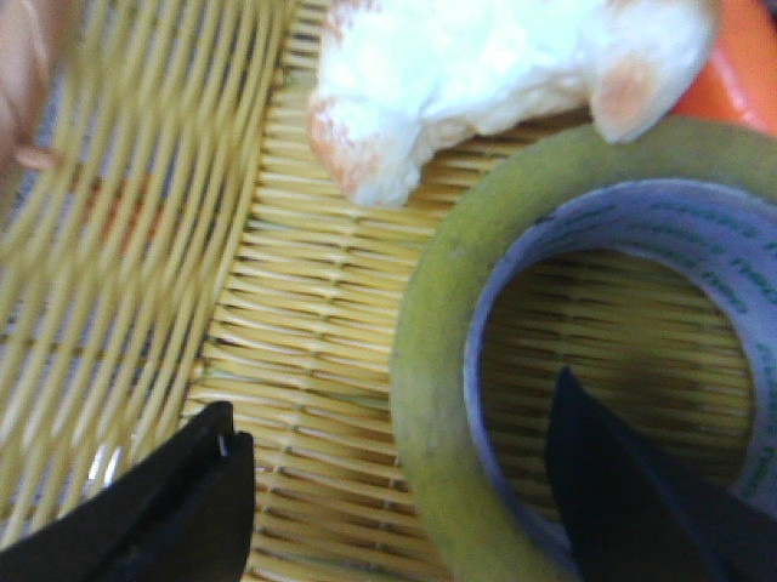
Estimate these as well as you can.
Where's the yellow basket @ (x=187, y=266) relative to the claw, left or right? In this image, the yellow basket @ (x=187, y=266) sits on the gripper's left.
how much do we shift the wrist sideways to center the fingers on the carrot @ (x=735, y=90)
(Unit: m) Measured sideways from the fingers, the position of the carrot @ (x=735, y=90) is 0.079 m to the right.
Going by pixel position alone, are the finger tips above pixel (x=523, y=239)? No.
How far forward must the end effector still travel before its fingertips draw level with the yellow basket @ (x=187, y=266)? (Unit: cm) The axial distance from the jaws to the yellow basket @ (x=187, y=266) is 6.2 cm.
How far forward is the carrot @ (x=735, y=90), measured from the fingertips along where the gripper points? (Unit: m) Counting only the direction the gripper points, the carrot @ (x=735, y=90) is ahead of the jaw tips by 0.051 m.
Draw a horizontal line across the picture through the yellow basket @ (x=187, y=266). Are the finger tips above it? No.
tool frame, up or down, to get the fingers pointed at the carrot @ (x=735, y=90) For pointing at the carrot @ (x=735, y=90), the required vertical shift in the gripper frame is up.
